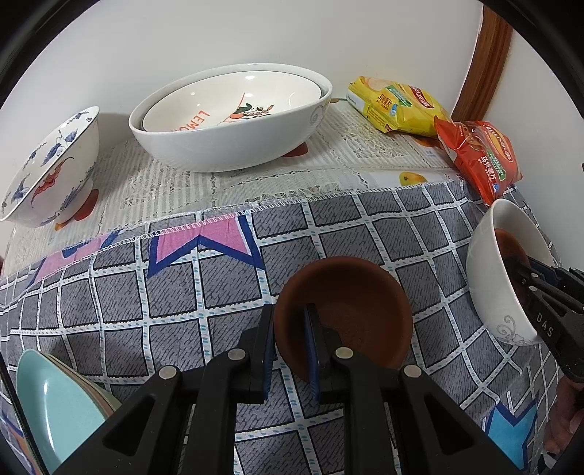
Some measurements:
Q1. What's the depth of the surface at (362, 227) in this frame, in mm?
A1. The camera is 158 millimeters from the surface at (362, 227).

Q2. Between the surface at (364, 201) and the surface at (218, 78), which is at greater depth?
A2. The surface at (218, 78), by depth.

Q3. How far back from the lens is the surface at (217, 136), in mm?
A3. Roughly 124 millimeters from the viewpoint.

